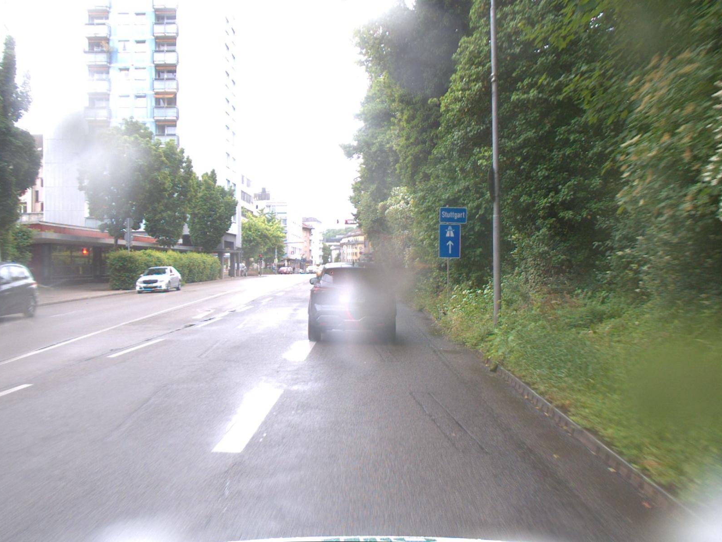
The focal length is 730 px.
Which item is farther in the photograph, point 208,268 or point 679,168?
point 208,268

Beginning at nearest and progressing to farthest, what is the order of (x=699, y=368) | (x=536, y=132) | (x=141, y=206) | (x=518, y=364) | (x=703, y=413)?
(x=703, y=413) → (x=699, y=368) → (x=518, y=364) → (x=536, y=132) → (x=141, y=206)

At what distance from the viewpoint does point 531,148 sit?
13.1 meters

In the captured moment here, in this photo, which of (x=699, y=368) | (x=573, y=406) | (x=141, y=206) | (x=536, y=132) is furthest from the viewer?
(x=141, y=206)

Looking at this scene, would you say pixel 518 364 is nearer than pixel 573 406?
No

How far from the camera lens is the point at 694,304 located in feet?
28.9

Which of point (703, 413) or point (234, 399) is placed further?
point (234, 399)

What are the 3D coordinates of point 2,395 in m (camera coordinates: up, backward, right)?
(-1.37, -8.30, -4.14)

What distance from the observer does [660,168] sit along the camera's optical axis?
8.69 metres

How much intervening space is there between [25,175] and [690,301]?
2550 cm

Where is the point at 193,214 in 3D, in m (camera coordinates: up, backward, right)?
(5.25, -70.86, -16.36)

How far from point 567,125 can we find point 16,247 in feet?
101

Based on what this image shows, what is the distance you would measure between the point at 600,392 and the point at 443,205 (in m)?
15.3

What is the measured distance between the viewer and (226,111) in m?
76.8

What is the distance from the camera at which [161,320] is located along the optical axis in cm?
1924

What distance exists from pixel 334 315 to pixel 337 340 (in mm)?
521

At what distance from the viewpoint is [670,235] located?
8.82 m

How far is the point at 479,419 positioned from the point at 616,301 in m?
5.75

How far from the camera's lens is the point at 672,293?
9206 mm

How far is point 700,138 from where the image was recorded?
7.38 metres

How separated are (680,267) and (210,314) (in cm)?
1576

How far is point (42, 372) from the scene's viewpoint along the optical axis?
33.1ft

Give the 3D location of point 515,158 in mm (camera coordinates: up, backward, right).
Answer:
(2022, -13828, 2906)
